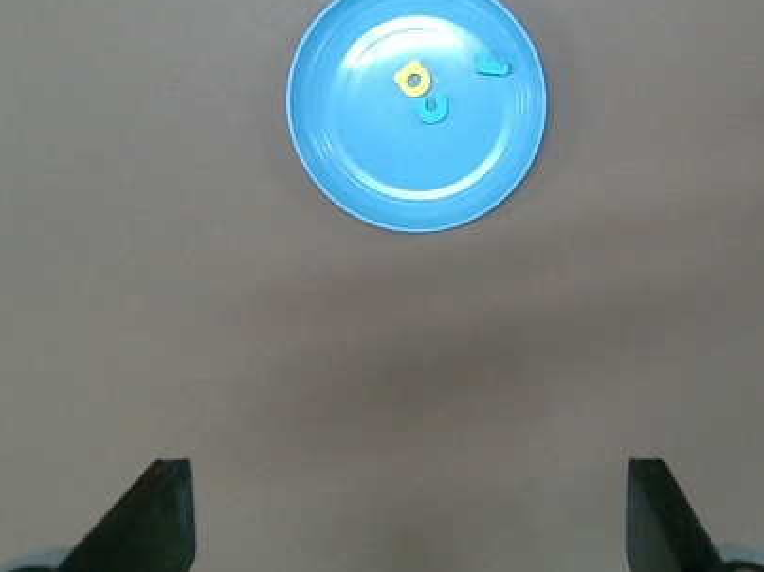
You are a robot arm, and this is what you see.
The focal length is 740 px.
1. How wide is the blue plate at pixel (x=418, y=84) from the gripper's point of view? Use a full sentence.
The span of the blue plate at pixel (x=418, y=84) from edge to edge is 0.197 m.
